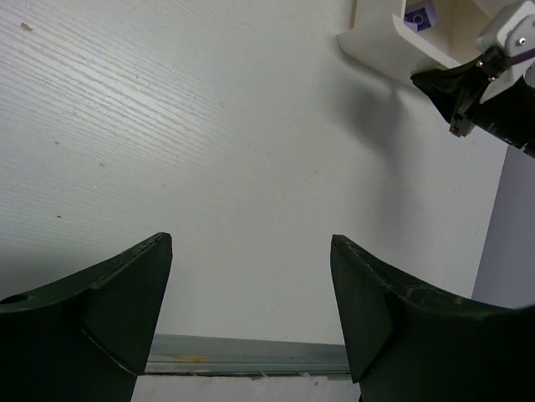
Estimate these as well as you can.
**Am I to the right of the purple lego, meaning I should slide left? Write 1 for yes and 0 for no.**
0

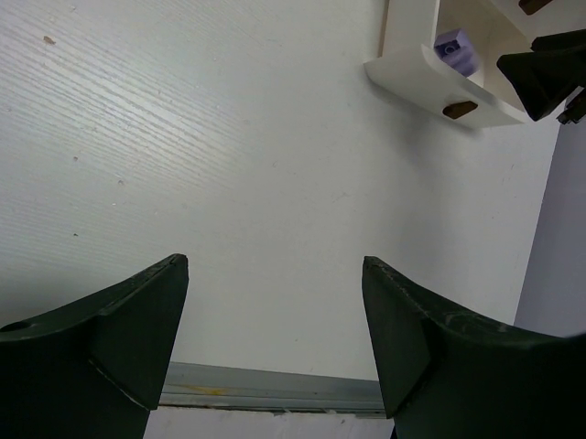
**Am I to the right of the purple lego, meaning I should slide left? Write 1 for yes and 0 for no.**
0

